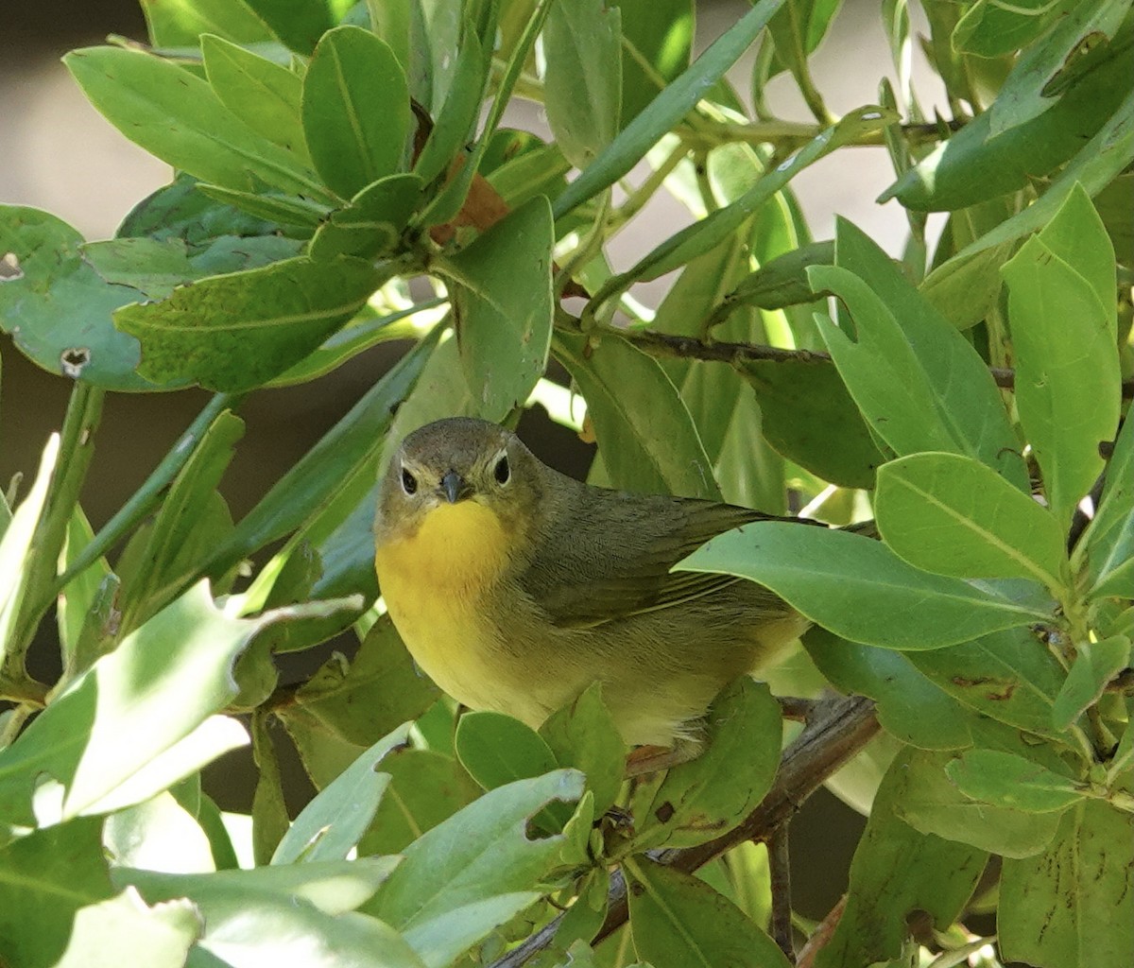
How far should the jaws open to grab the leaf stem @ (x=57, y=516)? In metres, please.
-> 0.004 m
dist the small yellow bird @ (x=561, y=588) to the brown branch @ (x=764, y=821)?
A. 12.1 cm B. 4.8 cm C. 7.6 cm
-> C. 7.6 cm
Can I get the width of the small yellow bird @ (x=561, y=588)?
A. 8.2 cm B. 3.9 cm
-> B. 3.9 cm
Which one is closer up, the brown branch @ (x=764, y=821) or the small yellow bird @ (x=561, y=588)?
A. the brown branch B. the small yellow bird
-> A. the brown branch
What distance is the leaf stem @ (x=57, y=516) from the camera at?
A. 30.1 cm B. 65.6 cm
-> A. 30.1 cm
